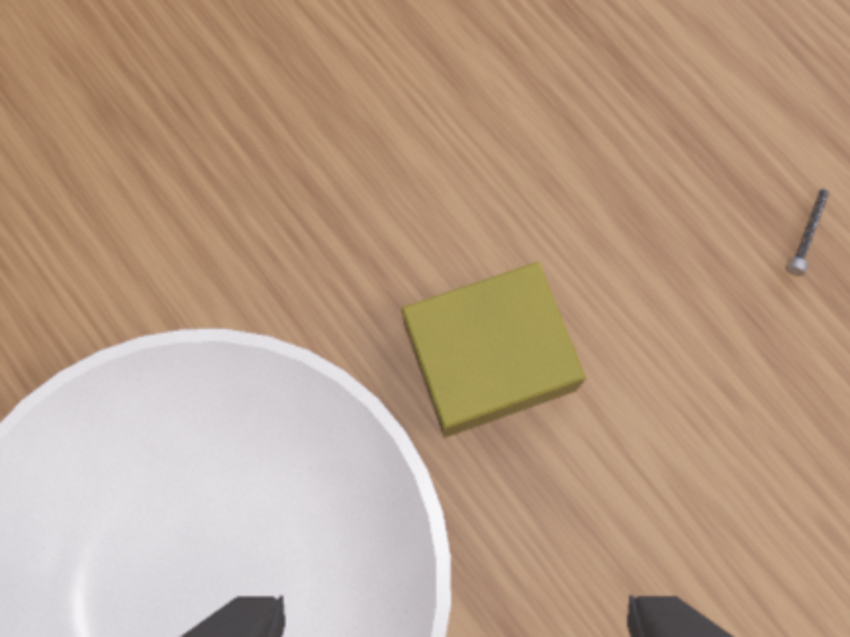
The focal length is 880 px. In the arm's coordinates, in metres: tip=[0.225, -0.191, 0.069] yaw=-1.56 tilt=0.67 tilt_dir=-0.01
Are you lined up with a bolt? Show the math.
Bolt: pixel (800, 261)
Where the gripper would land, going straight down: (450, 591)
Offset right in the picture ≈ 0.099 m
Offset up in the picture ≈ 0.088 m
Picture right, in the arm's axes = (cos(yaw), sin(yaw)) = (cos(-1.56), sin(-1.56)) = (0.011, -1.000)
Picture up, in the arm's axes = (-sin(yaw), cos(yaw)) = (1.000, 0.011)
Move = offset right * picture right + offset up * picture up = 0.099 * (0.011, -1.000) + 0.088 * (1.000, 0.011) = (0.089, -0.098) m
New position = tip + move = (0.225, -0.191) + (0.089, -0.098) = (0.314, -0.289) m
Length of the move = sqrt(0.089^2 + (-0.098)^2) = 0.132 m
Lined up (within 0.02 m)? 0.132 >= 0.02, so no
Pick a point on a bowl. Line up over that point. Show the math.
Bowl: pixel (179, 530)
Where the gripper would land, going straight down: (450, 591)
Offset right in the picture ≈ -0.069 m
Offset up in the picture ≈ 0.016 m
Picture right, in the arm's axes = (cos(yaw), sin(yaw)) = (cos(-1.56), sin(-1.56)) = (0.011, -1.000)
Picture up, in the arm's axes = (-sin(yaw), cos(yaw)) = (1.000, 0.011)
Move = offset right * picture right + offset up * picture up = -0.069 * (0.011, -1.000) + 0.016 * (1.000, 0.011) = (0.015, 0.069) m
New position = tip + move = (0.225, -0.191) + (0.015, 0.069) = (0.240, -0.122) m
Length of the move = sqrt(0.015^2 + 0.069^2) = 0.071 m
Already lined up (within 0.02 m)? 0.071 >= 0.02, so no
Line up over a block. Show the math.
Block: pixel (492, 349)
Where the gripper would land, going straight down: (450, 591)
Offset right in the picture ≈ 0.012 m
Offset up in the picture ≈ 0.059 m
Picture right, in the arm's axes = (cos(yaw), sin(yaw)) = (cos(-1.56), sin(-1.56)) = (0.011, -1.000)
Picture up, in the arm's axes = (-sin(yaw), cos(yaw)) = (1.000, 0.011)
Move = offset right * picture right + offset up * picture up = 0.012 * (0.011, -1.000) + 0.059 * (1.000, 0.011) = (0.059, -0.011) m
New position = tip + move = (0.225, -0.191) + (0.059, -0.011) = (0.284, -0.202) m
Length of the move = sqrt(0.059^2 + (-0.011)^2) = 0.060 m
Already lined up (within 0.02 m)? 0.060 >= 0.02, so no
